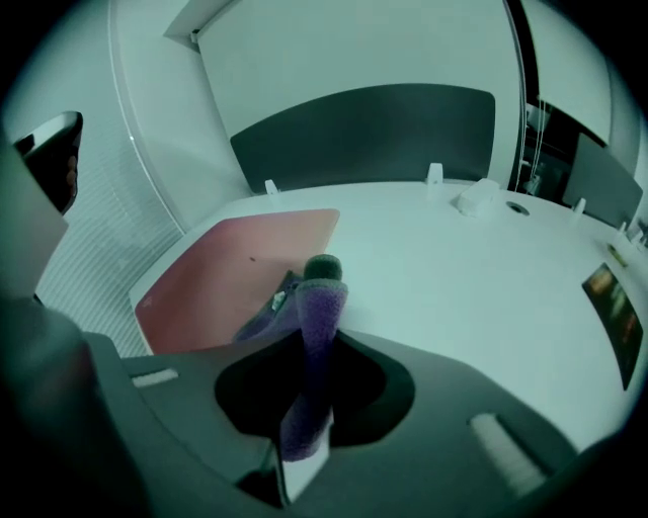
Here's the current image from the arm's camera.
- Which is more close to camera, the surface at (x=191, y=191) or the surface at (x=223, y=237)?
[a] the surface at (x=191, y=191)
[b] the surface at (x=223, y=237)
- b
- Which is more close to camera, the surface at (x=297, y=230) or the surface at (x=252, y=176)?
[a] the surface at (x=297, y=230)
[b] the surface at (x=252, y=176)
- a
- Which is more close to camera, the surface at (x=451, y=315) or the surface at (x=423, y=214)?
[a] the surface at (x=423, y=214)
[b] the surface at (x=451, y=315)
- b
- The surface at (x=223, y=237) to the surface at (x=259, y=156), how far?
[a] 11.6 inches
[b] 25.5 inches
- a
